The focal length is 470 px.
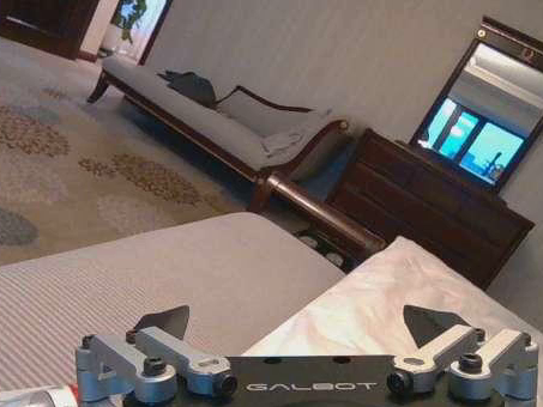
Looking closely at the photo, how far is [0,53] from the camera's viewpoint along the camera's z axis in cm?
340.5

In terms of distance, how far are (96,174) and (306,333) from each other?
76.66 inches

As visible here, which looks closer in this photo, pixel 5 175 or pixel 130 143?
pixel 5 175

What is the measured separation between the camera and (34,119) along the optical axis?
261.0 centimetres

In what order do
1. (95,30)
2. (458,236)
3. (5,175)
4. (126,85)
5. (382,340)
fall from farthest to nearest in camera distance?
1. (95,30)
2. (126,85)
3. (458,236)
4. (5,175)
5. (382,340)

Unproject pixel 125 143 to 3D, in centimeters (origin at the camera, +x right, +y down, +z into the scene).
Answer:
(-94.1, -39.0, 304.1)

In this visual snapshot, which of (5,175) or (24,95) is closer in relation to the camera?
(5,175)

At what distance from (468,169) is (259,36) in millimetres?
1857

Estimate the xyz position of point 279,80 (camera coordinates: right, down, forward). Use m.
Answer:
(0.066, -0.953, 3.669)

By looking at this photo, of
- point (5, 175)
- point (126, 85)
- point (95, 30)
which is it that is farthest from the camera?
point (95, 30)

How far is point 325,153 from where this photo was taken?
309.2 cm

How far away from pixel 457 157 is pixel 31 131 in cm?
264.0

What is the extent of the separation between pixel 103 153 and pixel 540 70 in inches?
108.77

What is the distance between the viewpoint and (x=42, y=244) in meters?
1.623

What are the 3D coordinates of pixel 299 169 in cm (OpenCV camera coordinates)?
(17.5, -21.7, 299.5)

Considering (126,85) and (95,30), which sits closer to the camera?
(126,85)

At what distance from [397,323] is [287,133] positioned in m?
2.402

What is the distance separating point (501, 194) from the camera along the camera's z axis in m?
3.176

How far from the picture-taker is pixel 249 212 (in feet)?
5.346

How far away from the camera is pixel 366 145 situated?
3.011m

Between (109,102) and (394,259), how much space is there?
3085 mm

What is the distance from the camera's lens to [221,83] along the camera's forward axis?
383.5 centimetres

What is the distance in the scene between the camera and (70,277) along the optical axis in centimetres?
78.9
